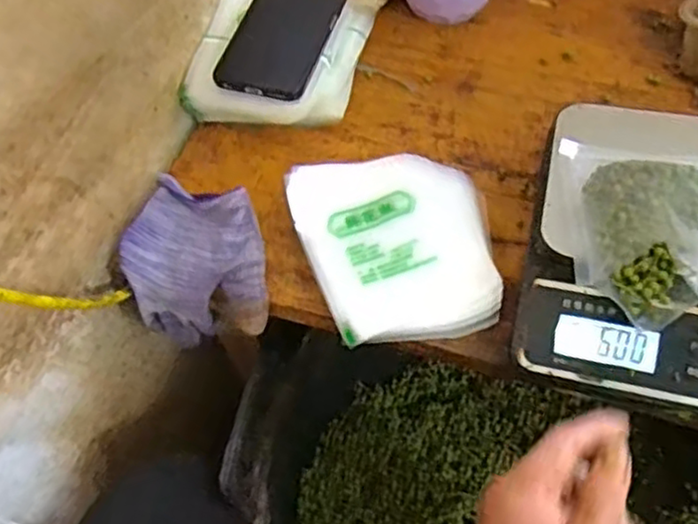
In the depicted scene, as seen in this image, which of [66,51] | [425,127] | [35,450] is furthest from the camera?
[425,127]

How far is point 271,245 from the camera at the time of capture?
20.73 inches

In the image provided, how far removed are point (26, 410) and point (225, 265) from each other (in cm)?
17.0

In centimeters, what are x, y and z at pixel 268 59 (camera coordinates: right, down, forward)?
(-6.6, -16.6, 58.1)

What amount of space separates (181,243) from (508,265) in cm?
24.4

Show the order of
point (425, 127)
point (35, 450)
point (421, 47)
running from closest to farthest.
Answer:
point (35, 450) → point (425, 127) → point (421, 47)

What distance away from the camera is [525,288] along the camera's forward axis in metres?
0.456

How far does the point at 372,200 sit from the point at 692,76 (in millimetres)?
305

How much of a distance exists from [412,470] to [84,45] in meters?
0.437

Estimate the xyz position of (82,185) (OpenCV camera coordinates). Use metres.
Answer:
(-0.188, -0.054, 0.500)

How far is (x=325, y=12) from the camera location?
610 millimetres

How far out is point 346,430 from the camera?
65.0cm

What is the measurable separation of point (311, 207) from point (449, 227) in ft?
0.331

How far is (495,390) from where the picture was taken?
706 millimetres

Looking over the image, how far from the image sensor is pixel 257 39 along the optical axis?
593 mm

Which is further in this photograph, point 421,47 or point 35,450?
point 421,47

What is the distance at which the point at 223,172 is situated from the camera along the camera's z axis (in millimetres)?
584

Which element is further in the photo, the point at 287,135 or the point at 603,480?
the point at 287,135

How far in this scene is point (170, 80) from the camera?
23.13 inches

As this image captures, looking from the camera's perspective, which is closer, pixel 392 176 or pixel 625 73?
pixel 392 176

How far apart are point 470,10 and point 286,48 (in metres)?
0.195

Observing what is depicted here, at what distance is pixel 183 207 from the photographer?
0.548 m

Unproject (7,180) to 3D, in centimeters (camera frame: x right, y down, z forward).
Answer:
(-20.7, -5.0, 43.0)
